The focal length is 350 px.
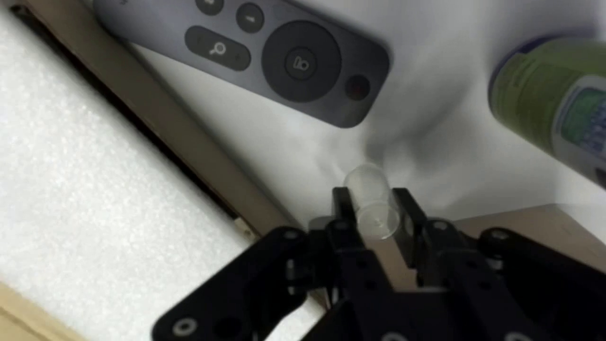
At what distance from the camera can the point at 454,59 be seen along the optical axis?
174 millimetres

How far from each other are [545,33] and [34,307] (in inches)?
11.63

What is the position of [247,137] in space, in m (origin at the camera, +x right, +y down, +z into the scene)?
(-0.032, -0.019, 0.193)

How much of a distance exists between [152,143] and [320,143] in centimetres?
8.7

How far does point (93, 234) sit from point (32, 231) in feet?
0.094

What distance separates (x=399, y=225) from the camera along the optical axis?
0.490ft

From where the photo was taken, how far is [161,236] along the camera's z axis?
158mm

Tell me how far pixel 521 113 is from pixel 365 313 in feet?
0.414

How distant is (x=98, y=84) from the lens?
0.143 meters

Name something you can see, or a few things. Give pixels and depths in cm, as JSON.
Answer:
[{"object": "cap", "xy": [378, 220], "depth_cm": 14.2}]

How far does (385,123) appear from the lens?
0.620ft

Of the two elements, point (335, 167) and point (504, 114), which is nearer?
point (504, 114)

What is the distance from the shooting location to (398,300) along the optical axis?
8.1cm

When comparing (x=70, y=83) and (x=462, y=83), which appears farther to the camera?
(x=462, y=83)

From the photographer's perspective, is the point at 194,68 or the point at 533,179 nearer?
the point at 194,68

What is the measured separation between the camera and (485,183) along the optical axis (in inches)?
8.09

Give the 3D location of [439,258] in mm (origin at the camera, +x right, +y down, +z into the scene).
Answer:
(40, 26, 104)

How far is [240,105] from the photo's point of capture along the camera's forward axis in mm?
185
